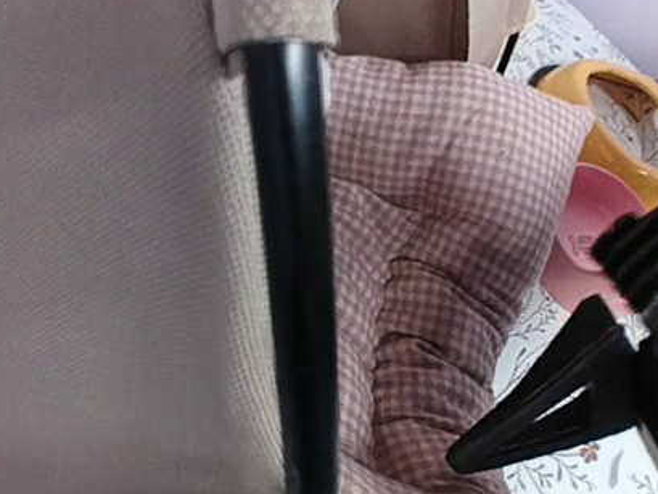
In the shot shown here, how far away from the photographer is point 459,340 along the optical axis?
0.26m

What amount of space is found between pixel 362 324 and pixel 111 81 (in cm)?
21.1

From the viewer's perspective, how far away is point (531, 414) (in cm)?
17.2

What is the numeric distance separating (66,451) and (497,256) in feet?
0.73

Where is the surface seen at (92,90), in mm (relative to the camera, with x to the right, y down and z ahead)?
(-31, -21, 67)

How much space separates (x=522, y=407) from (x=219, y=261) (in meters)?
0.14

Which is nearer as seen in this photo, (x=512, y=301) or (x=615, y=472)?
(x=512, y=301)

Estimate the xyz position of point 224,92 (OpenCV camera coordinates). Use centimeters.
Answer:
(-1.2, -1.8, 6.3)

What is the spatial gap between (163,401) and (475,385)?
0.634ft

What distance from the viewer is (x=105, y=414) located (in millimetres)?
89

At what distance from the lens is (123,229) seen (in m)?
0.07

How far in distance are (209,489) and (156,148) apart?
0.194 feet

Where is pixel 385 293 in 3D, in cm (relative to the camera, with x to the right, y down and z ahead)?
(2.9, 2.4, 27.6)

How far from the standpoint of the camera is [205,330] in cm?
7.7

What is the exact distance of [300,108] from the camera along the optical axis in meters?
0.05

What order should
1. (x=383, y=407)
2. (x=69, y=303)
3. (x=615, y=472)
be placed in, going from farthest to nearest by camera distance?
(x=615, y=472)
(x=383, y=407)
(x=69, y=303)

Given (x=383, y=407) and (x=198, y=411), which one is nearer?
(x=198, y=411)

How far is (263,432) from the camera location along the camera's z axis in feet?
0.26

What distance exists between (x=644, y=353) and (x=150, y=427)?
0.17m

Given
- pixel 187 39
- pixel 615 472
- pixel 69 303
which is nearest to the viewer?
pixel 187 39

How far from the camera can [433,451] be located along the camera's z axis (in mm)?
208

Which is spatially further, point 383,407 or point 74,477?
point 383,407

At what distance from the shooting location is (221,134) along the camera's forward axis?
0.07 m
